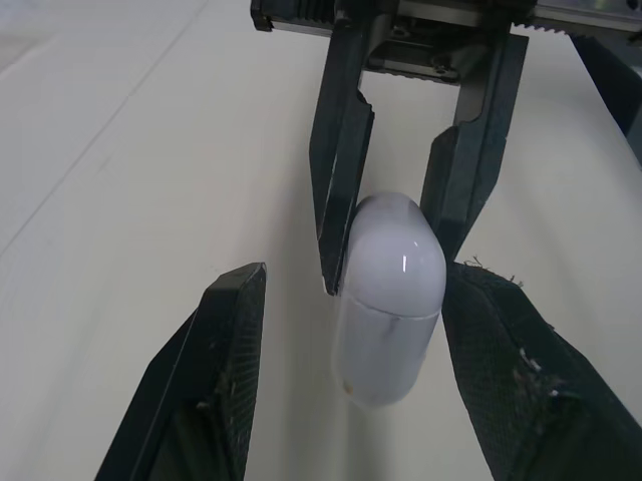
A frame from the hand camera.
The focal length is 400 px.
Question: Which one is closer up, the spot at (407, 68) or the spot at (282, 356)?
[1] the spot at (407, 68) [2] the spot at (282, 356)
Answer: 1

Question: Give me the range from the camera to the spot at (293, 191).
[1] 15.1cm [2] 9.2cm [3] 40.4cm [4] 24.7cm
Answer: 4

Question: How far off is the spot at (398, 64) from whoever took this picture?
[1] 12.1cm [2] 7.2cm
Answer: 1

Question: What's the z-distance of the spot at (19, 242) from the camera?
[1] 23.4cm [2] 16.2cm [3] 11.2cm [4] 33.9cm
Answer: 1

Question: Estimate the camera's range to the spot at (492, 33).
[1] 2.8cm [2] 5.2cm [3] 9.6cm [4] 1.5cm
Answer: 3

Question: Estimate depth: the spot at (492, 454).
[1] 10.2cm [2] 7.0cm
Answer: 2

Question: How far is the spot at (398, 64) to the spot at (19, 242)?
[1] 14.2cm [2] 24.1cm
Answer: 2

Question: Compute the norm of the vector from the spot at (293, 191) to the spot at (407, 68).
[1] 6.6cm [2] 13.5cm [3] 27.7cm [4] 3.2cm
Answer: 2

